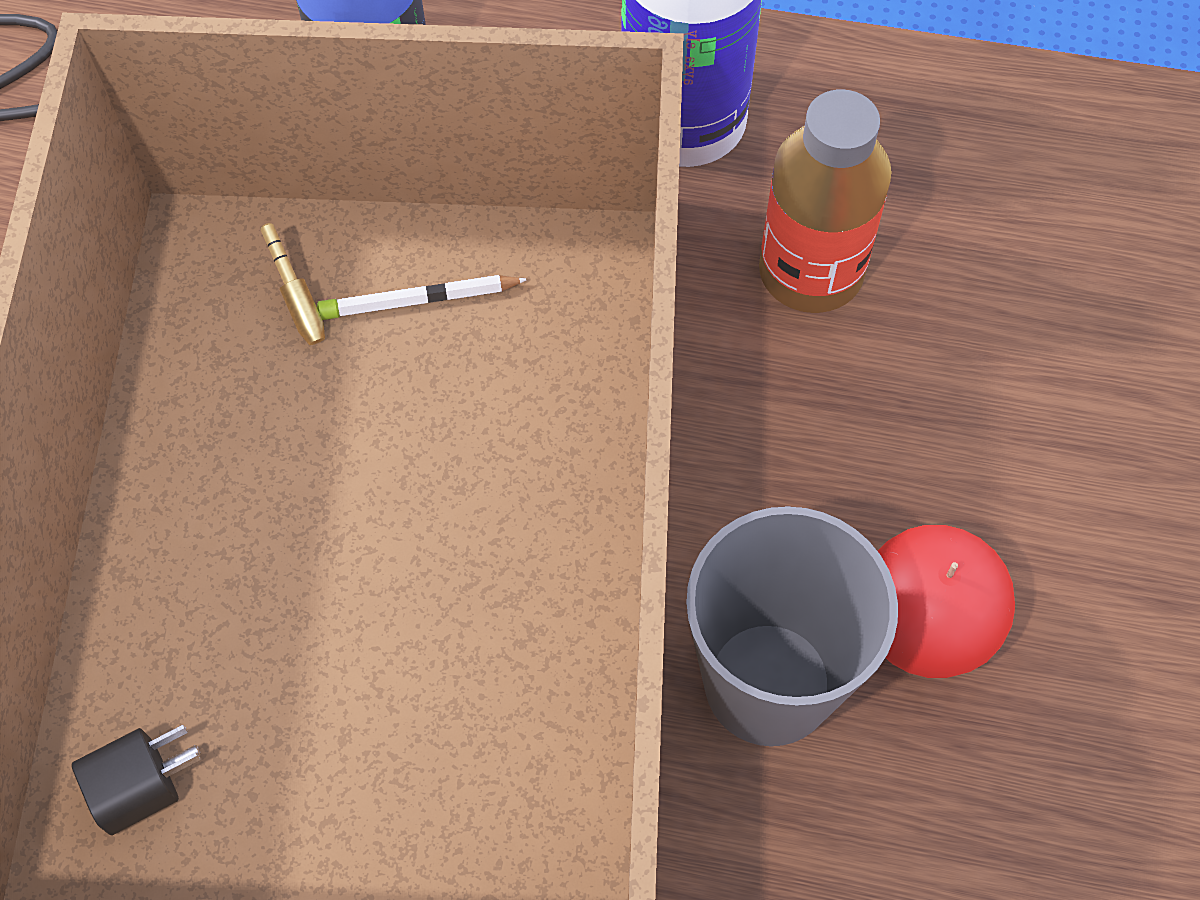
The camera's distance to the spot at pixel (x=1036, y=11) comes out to 1686 mm.
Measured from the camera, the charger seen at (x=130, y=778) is 612 mm away.
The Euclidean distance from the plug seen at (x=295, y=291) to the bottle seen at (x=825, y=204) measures 241 mm.
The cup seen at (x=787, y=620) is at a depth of 658 mm.
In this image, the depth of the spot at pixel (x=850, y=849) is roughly 628 mm.
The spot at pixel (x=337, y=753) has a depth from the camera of 643 mm.
